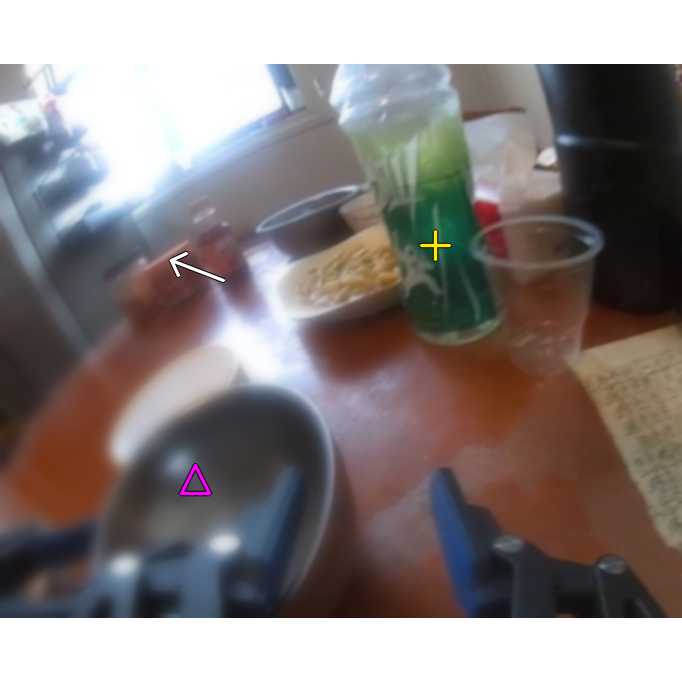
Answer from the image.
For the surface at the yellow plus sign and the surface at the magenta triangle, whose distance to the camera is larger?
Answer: The surface at the yellow plus sign.
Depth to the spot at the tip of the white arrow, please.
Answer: About 21.8 in.
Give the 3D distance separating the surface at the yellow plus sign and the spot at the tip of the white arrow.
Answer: About 20.2 in.
